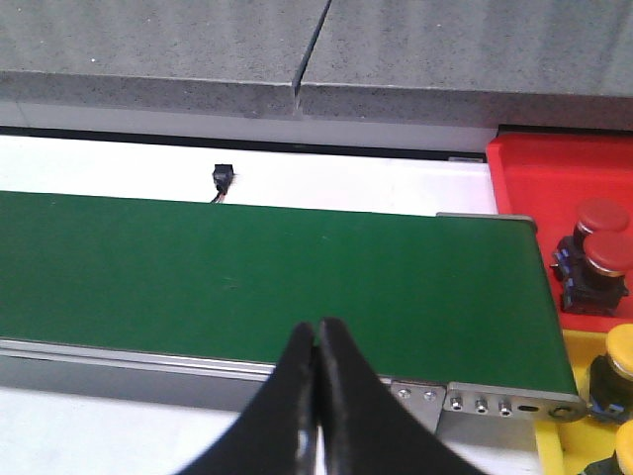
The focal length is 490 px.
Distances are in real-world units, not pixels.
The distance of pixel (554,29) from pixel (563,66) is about 0.102 m.
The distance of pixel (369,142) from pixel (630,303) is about 0.307 m.
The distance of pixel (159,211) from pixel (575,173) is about 0.433 m.
